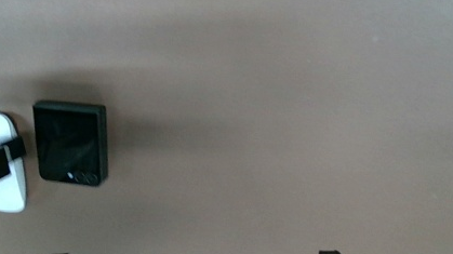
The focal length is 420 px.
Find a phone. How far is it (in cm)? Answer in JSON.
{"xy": [70, 144], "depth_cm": 41.4}
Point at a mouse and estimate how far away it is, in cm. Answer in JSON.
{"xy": [7, 195], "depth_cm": 44.1}
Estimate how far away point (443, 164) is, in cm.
36.3
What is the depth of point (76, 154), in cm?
41.6
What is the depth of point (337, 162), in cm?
38.1
